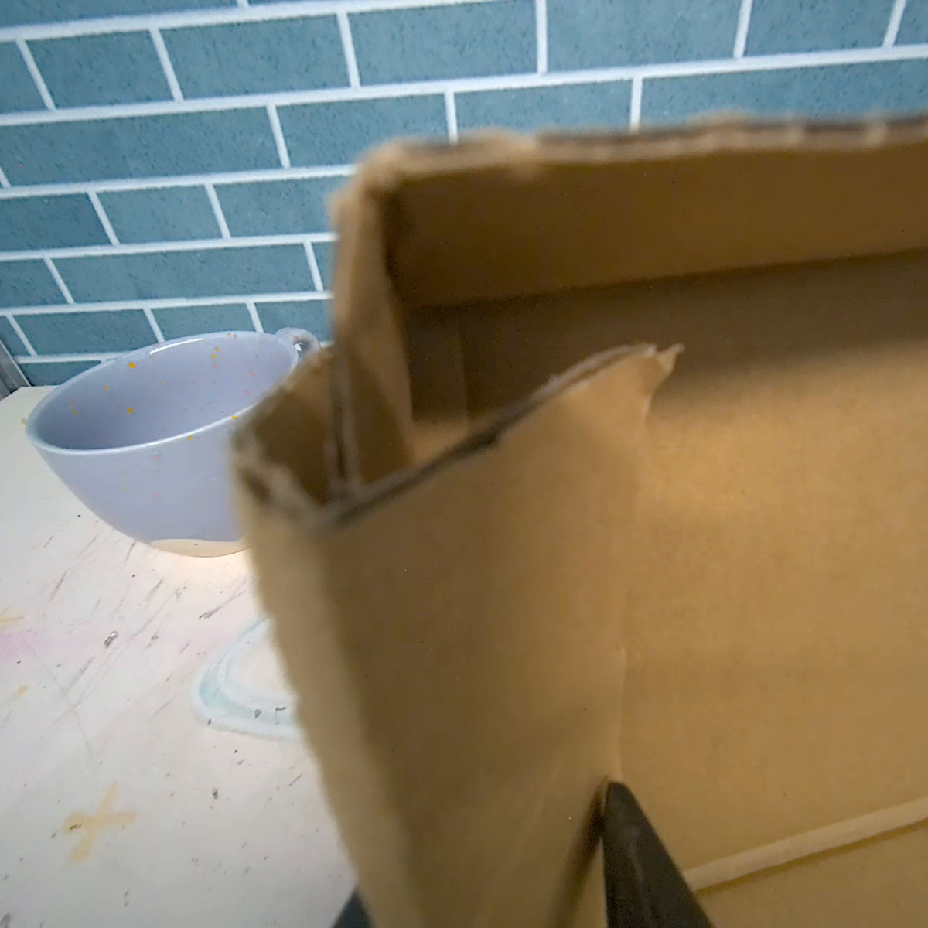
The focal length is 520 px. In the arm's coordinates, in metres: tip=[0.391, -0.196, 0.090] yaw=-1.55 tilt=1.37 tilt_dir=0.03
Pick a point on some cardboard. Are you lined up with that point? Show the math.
Cardboard: at (881, 597)
Spot straight below the gripper: below the picture
Error right in the picture ~ 0.076 m
Error up in the picture ~ 0.028 m
Picture right, in the arm's axes = (cos(yaw), sin(yaw)) = (cos(-1.55), sin(-1.55)) = (0.021, -1.000)
Picture up, in the arm's axes = (-sin(yaw), cos(yaw)) = (1.000, 0.021)
Move = error right * picture right + error up * picture up = 0.076 * (0.021, -1.000) + 0.028 * (1.000, 0.021) = (0.030, -0.075) m
Target = tip + move = (0.391, -0.196) + (0.030, -0.075) = (0.421, -0.271) m
Distance to move = sqrt(0.030**2 + (-0.075)**2) = 0.081 m
Lined up (within 0.02 m)? 0.081 >= 0.02, so no
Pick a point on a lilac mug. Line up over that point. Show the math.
Lilac mug: at (128, 430)
Spot straight below the gripper: below the picture
Error right in the picture ~ -0.219 m
Error up in the picture ~ 0.207 m
Picture right, in the arm's axes = (cos(yaw), sin(yaw)) = (cos(-1.55), sin(-1.55)) = (0.021, -1.000)
Picture up, in the arm's axes = (-sin(yaw), cos(yaw)) = (1.000, 0.021)
Move = error right * picture right + error up * picture up = -0.219 * (0.021, -1.000) + 0.207 * (1.000, 0.021) = (0.202, 0.223) m
Target = tip + move = (0.391, -0.196) + (0.202, 0.223) = (0.593, 0.027) m
Distance to move = sqrt(0.202**2 + 0.223**2) = 0.301 m
Lined up to begin with (within 0.02 m)? 0.301 >= 0.02, so no
